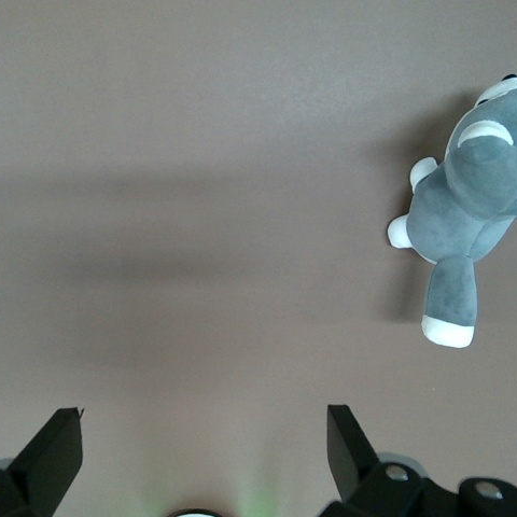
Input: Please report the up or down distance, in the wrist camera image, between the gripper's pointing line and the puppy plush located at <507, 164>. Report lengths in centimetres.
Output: Up: 11.9cm
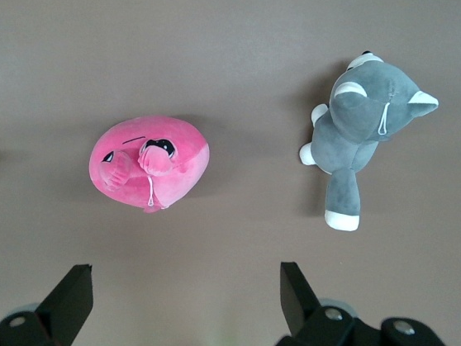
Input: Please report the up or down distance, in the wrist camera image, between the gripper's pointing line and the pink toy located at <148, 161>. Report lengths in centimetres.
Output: Up: 2.1cm
